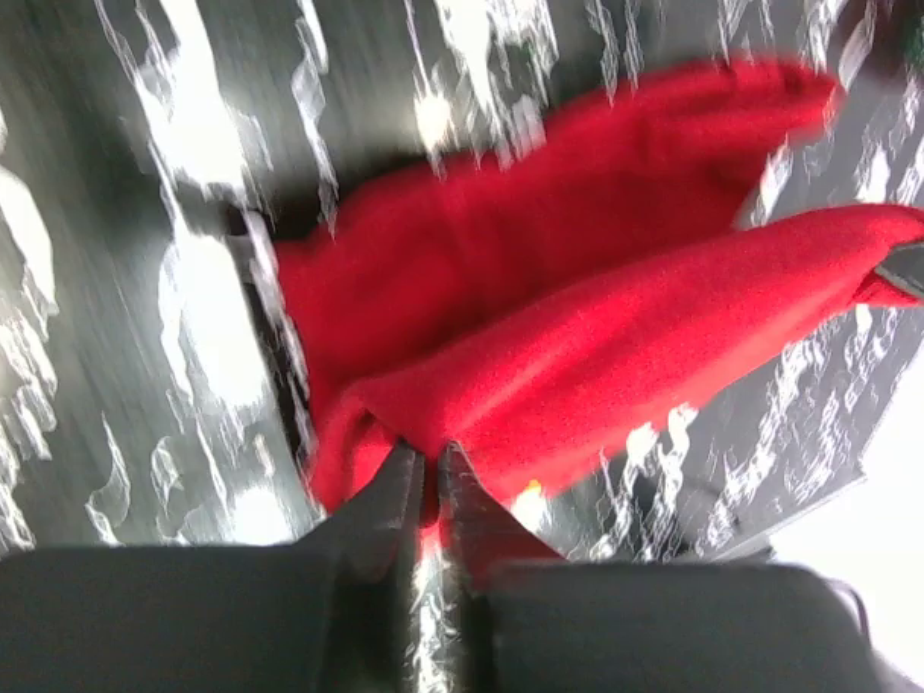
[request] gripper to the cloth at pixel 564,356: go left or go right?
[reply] The cloth at pixel 564,356? right.
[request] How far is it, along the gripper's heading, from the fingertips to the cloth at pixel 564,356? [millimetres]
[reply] Estimated 24 mm.
